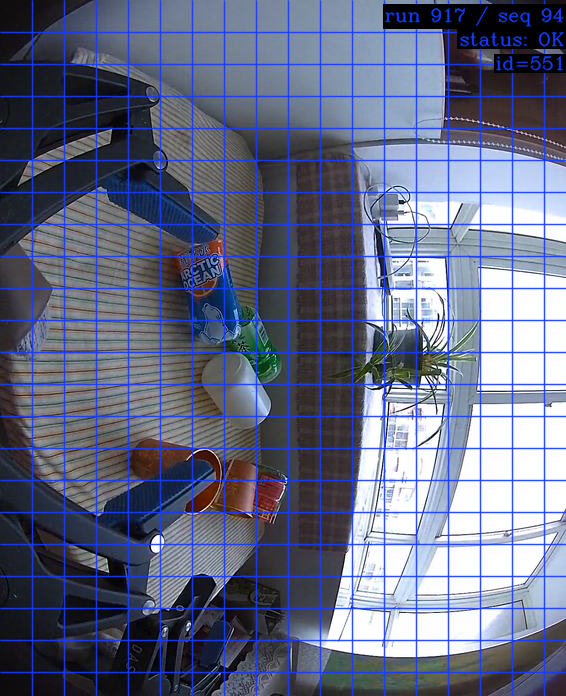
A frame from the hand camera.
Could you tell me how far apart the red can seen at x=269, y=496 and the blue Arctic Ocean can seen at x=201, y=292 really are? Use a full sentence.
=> A straight line from the red can seen at x=269, y=496 to the blue Arctic Ocean can seen at x=201, y=292 would be 13.4 inches long.
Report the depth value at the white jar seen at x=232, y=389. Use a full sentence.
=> The camera is separated from the white jar seen at x=232, y=389 by 13.0 inches.
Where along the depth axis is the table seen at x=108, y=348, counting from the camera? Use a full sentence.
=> Measured from the camera, the table seen at x=108, y=348 is 8.8 inches away.
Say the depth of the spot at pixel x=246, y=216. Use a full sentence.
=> The spot at pixel x=246, y=216 is at a depth of 17.4 inches.
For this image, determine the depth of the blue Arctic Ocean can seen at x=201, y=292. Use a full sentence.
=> The range from the camera to the blue Arctic Ocean can seen at x=201, y=292 is 11.6 inches.
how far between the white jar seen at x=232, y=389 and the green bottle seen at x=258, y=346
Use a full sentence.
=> The distance separating the white jar seen at x=232, y=389 and the green bottle seen at x=258, y=346 is roughly 3.5 inches.
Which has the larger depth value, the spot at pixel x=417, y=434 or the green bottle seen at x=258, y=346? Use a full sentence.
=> When the spot at pixel x=417, y=434 and the green bottle seen at x=258, y=346 are compared by camera distance, the farther is the spot at pixel x=417, y=434.
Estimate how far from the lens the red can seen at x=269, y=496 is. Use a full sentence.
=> The red can seen at x=269, y=496 has a depth from the camera of 16.0 inches.
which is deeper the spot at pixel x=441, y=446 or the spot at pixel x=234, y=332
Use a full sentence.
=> In terms of distance to the camera, between the spot at pixel x=441, y=446 and the spot at pixel x=234, y=332 the larger belongs to the spot at pixel x=441, y=446.
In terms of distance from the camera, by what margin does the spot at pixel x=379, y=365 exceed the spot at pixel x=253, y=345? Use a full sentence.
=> The spot at pixel x=379, y=365 sits deeper in the scene than the spot at pixel x=253, y=345, by 3.2 inches.
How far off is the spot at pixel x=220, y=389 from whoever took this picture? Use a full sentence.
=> From the viewpoint of this photo, the spot at pixel x=220, y=389 is 13.0 inches away.
